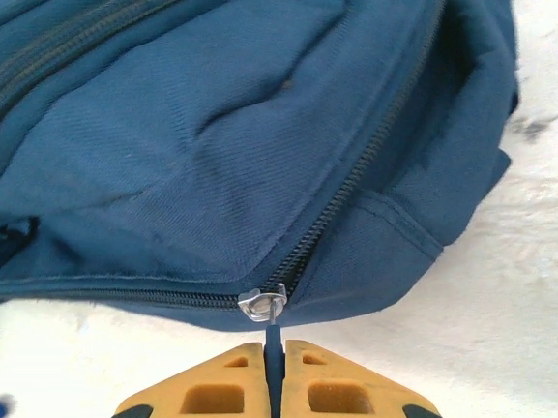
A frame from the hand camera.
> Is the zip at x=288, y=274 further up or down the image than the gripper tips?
The zip at x=288, y=274 is further up in the image.
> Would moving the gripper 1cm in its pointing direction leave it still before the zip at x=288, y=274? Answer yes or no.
Yes.
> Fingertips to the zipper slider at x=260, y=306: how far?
The fingertips are 1.6cm from the zipper slider at x=260, y=306.
